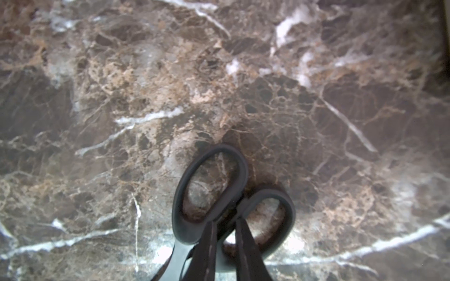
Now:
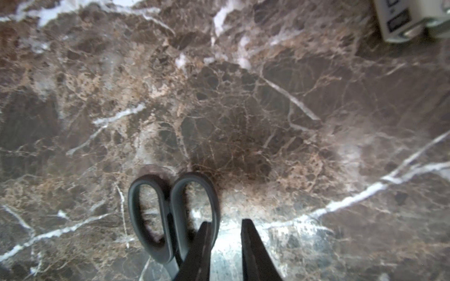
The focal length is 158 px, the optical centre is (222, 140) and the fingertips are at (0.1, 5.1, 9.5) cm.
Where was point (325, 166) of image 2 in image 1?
[377, 201]
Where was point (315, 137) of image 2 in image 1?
[369, 169]
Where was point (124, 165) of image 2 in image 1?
[146, 175]
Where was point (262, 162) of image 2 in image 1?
[309, 190]
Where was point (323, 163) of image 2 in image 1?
[375, 198]
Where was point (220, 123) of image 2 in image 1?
[268, 141]
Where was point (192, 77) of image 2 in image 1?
[243, 87]
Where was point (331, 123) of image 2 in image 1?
[389, 157]
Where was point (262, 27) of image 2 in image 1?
[328, 46]
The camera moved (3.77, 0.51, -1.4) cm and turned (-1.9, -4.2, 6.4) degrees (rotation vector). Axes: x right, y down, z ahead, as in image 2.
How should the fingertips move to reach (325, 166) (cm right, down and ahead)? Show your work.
Match in image 1: (377, 201)
Lens distortion: small
Corrected for the turn = (377, 201) rotated by (1.9, 4.2, -6.4) degrees = (406, 180)
Parallax in x = 406 - 325 = 81 px
Pixels from centre = 406 - 222 = 184 px
Depth = (focal length × move right - pixels from centre × move ahead) / parallax = (158 × 3.77 - 184 × (-1.4)) / 81 = (595.66 - (-257.6)) / 81 = 853.26 / 81 = 10.5 cm
Right of the camera = (x - centre x) × depth / focal length = (325 - 222) × 10.5 / 158 = 6.8 cm
Down from the camera = (y - centre y) × depth / focal length = (166 - 140) × 10.5 / 158 = 1.7 cm
From the fingertips = (right, down, depth) - fingertips = (6.8, 1.7, 10.5) - (0.1, 5.1, 9.5) = (6.7, -3.4, 1.0) cm
If I closed now, would that point be between the fingertips? no
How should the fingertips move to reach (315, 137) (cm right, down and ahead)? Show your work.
Match in image 1: (369, 169)
Lens distortion: small
Corrected for the turn = (369, 169) rotated by (1.9, 4.2, -6.4) degrees = (394, 147)
Parallax in x = 394 - 315 = 79 px
Pixels from centre = 394 - 222 = 172 px
Depth = (focal length × move right - pixels from centre × move ahead) / parallax = (158 × 3.77 - 172 × (-1.4)) / 79 = (595.66 - (-240.8)) / 79 = 836.46 / 79 = 10.6 cm
Right of the camera = (x - centre x) × depth / focal length = (315 - 222) × 10.6 / 158 = 6.2 cm
Down from the camera = (y - centre y) × depth / focal length = (137 - 140) × 10.6 / 158 = -0.2 cm
From the fingertips = (right, down, depth) - fingertips = (6.2, -0.2, 10.6) - (0.1, 5.1, 9.5) = (6.1, -5.3, 1.1) cm
If I closed now, would that point be between the fingertips? no
